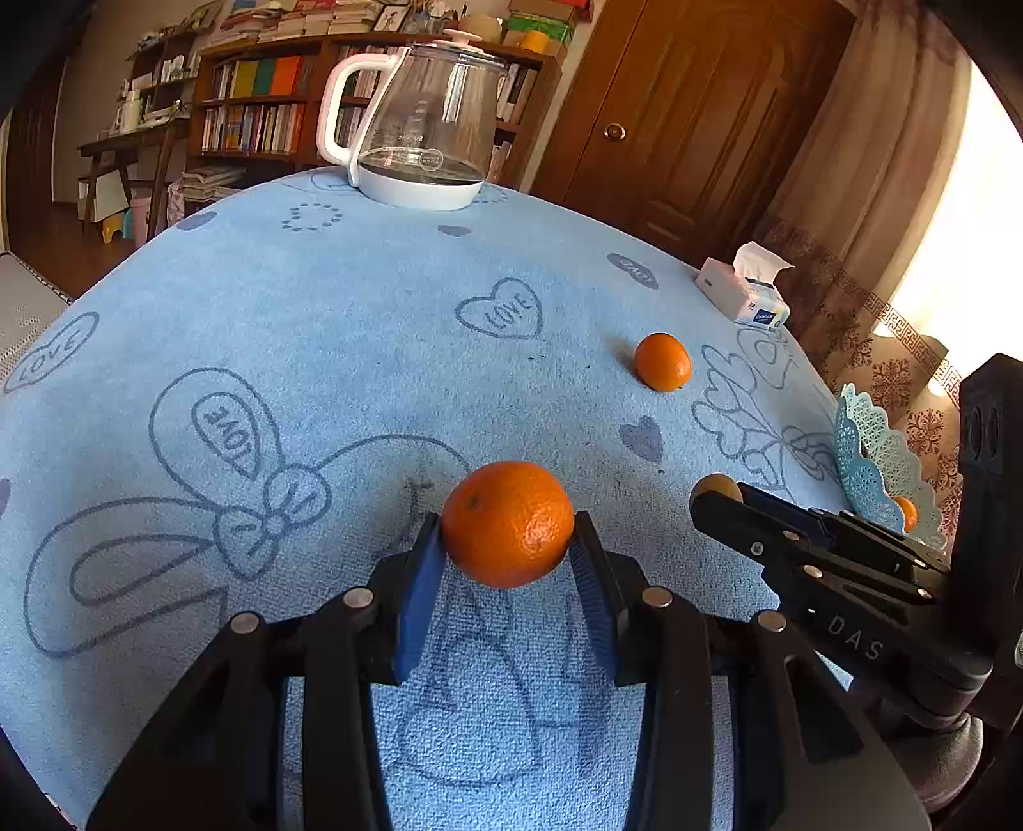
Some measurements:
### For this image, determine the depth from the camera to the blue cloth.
0.141 meters

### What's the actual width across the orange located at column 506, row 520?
0.037 meters

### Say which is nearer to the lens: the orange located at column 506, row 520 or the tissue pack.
the orange

